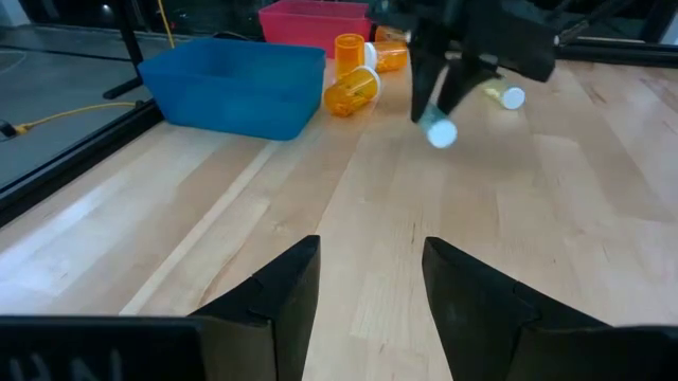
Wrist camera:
> What's the left-right, up-down, front-back correction to get the jaws on the blue bin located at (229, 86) in centimeters? Tell me briefly.
Travel 12.5 centimeters left, 4.0 centimeters up and 26.6 centimeters forward.
> Should the gripper go up or down in the onboard camera view so it's aimed squarely at the orange bottle located at (354, 90)? Tell me briefly.
I'd say up.
> Approach-axis distance from fingertips to the orange bottle located at (354, 90), please. Answer in centimeters. Tell me briefly.
Around 34.0 centimeters to go.
